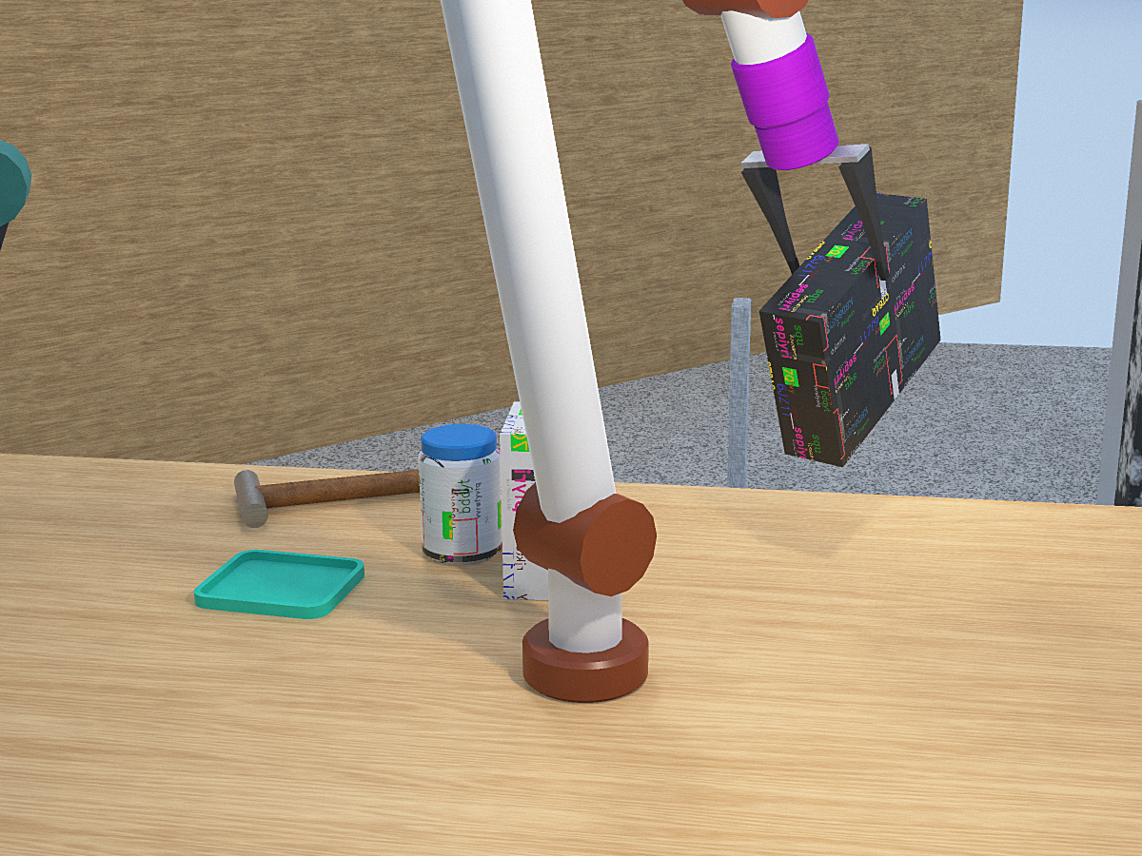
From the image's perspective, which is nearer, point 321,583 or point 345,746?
point 345,746

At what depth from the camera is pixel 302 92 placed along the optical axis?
4426 mm

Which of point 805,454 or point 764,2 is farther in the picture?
point 805,454

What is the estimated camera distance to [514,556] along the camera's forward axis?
1387mm

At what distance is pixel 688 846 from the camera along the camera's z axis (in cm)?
101.7

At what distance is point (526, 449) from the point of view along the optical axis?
1354 mm

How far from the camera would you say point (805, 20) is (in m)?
5.504

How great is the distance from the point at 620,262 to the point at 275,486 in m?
3.732

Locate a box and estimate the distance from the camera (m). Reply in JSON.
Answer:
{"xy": [851, 331], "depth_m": 1.295}

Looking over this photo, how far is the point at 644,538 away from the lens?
47.29 inches

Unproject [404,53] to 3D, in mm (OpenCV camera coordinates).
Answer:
(-497, -1121, 4591)

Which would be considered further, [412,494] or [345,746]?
[412,494]

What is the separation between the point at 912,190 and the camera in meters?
6.051

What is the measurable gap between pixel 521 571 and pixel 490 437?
14.4 centimetres

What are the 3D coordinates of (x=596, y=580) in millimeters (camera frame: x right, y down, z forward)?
(19, 117, 1178)

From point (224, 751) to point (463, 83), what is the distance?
0.520 metres

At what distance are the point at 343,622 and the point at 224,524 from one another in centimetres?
28.9

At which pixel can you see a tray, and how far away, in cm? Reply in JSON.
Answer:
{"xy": [280, 584], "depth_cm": 143.1}

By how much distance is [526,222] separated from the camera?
107.8 cm
